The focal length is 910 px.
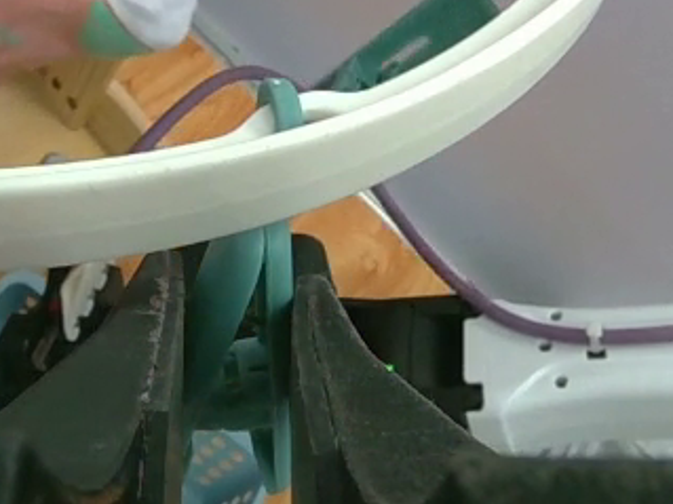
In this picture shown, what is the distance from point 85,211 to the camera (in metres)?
0.102

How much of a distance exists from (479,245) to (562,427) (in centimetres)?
51.6

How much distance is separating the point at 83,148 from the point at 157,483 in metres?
0.672

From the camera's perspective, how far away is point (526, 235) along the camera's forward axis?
2.954 feet

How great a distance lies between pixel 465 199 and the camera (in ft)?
2.983

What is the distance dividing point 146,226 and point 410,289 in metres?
0.749

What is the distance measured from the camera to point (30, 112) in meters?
0.702

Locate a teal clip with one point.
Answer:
(241, 323)

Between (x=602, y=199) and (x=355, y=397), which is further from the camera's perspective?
(x=602, y=199)

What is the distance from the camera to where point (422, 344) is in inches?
17.35

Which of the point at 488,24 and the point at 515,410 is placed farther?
the point at 515,410

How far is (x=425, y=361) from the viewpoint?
436 millimetres

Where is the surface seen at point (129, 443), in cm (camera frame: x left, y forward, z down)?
(1.8, 7.7, 1.6)

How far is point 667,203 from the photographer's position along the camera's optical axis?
0.811 metres

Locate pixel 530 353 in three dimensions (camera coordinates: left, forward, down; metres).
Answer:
(-0.087, 0.429, 0.045)

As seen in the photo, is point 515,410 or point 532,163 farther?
point 532,163

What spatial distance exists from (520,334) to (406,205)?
520 millimetres

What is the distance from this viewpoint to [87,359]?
0.100 m
